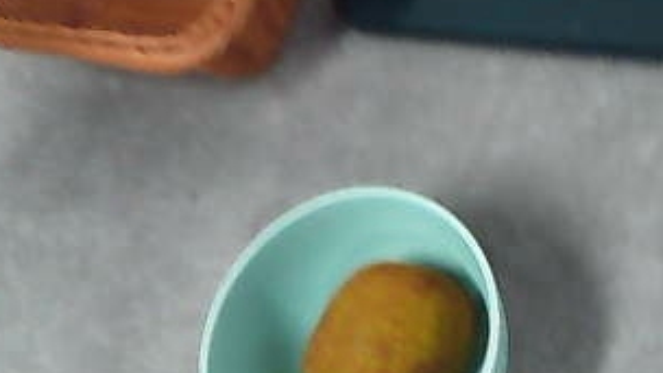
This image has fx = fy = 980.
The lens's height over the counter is 14 in.
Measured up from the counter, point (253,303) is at 2 in.
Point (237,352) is 2 in above the counter.
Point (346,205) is 2 in above the counter.
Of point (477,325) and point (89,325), point (477,325) is higher.
